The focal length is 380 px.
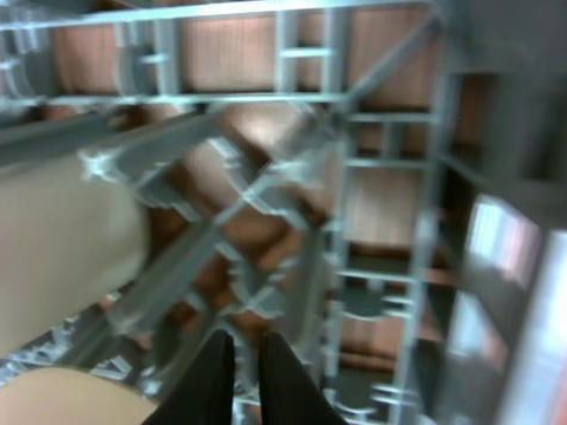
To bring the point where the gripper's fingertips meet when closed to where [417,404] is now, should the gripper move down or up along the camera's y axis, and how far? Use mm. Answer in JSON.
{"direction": "down", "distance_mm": 43}

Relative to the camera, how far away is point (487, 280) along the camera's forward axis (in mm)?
116

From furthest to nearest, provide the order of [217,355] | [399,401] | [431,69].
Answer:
1. [399,401]
2. [431,69]
3. [217,355]

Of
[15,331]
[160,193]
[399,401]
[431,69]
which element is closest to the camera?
[15,331]

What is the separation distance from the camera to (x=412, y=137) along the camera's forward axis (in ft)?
0.52

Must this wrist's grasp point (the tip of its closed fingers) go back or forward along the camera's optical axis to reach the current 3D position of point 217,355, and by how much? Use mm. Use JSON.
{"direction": "back", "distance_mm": 19}

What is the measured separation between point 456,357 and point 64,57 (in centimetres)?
21.0

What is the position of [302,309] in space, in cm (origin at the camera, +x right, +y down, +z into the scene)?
(0.6, 3.3, 13.3)

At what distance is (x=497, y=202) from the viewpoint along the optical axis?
4.26 inches

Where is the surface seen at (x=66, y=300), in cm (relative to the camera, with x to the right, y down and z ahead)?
(-7.9, 3.2, 13.2)

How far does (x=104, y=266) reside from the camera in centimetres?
14.7

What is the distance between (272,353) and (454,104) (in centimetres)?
11.4

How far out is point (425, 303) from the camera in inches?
7.01

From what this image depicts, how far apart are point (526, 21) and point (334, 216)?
96 mm

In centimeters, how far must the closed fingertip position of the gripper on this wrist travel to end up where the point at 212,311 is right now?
11.7

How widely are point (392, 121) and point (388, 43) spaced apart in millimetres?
29

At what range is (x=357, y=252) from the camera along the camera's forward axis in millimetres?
187

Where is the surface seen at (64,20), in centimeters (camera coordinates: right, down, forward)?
(-9.8, -8.6, 16.1)

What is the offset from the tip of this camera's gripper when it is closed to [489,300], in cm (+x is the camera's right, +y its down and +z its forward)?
(6.7, -1.0, 1.8)

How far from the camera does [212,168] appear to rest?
0.19 metres

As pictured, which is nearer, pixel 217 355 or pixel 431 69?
pixel 217 355

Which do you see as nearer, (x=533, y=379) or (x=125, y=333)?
(x=533, y=379)

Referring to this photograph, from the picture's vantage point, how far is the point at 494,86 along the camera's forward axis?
11.4 centimetres

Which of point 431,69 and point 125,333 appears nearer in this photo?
point 125,333

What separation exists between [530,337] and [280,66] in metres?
0.12

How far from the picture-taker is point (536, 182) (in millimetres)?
94

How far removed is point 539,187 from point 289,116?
0.337 ft
